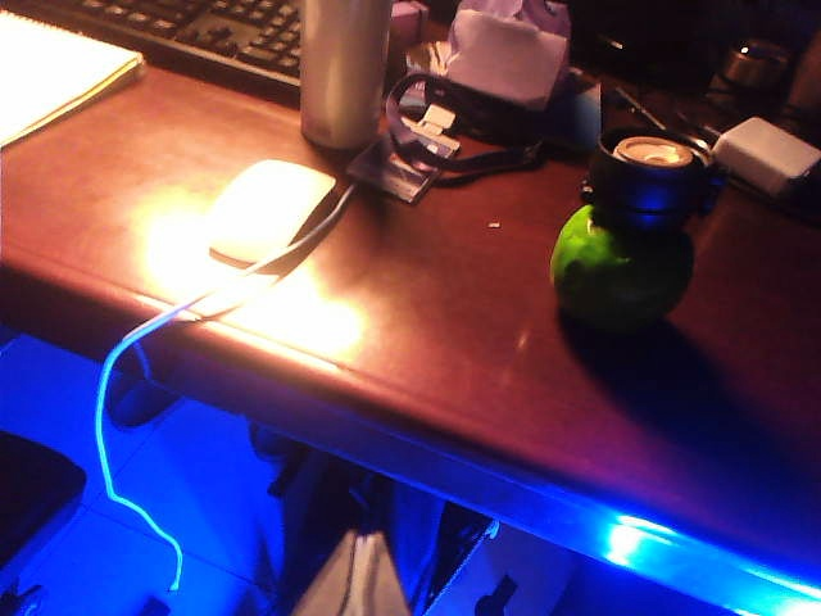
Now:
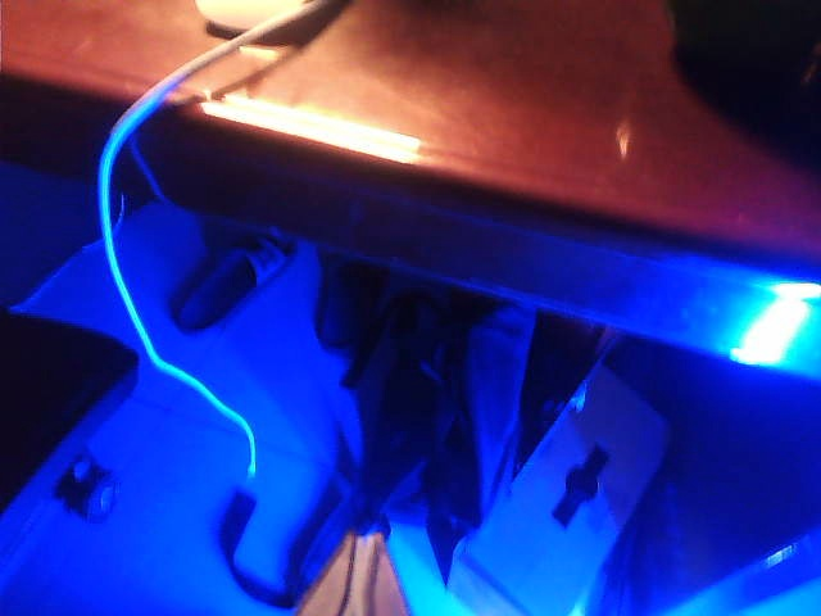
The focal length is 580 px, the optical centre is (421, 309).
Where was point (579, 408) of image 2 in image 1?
[492, 536]
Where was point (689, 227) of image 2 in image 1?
[550, 463]
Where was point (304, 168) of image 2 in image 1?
[275, 382]
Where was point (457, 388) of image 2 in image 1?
[381, 516]
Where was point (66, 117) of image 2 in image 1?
[84, 315]
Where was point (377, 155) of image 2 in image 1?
[332, 382]
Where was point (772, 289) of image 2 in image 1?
[604, 514]
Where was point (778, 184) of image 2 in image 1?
[615, 431]
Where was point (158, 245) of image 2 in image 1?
hidden
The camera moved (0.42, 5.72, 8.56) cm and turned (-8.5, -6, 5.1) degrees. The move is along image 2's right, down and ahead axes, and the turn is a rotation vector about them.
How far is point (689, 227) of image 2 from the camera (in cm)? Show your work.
Same point in image 1: (550, 463)
Lens distortion: small
With the camera's turn undone = (550, 463) rotated by (8.5, 6, -5.1) degrees = (621, 362)
Disparity in y = 362 − 227 = 135 px
Pixels from centre = 362 − 309 = 53 px
Depth = (focal length × move down − pixels from centre × move ahead) ÷ disparity = (580 × 5.72 − 53 × 8.56) ÷ 135 = (3317.6 − 453.68) ÷ 135 = 2863.92 ÷ 135 = 21.2 cm
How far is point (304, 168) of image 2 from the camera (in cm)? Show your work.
Same point in image 1: (275, 382)
Lens distortion: small
With the camera's turn undone = (275, 382) rotated by (8.5, 6, -5.1) degrees = (342, 305)
Disparity in y = 305 − 168 = 137 px
Pixels from centre = 305 − 309 = -4 px
Depth = (focal length × move down − pixels from centre × move ahead) ÷ disparity = (580 × 5.72 − (-4) × 8.56) ÷ 137 = (3317.6 − (-34.24)) ÷ 137 = 3351.84 ÷ 137 = 24.5 cm
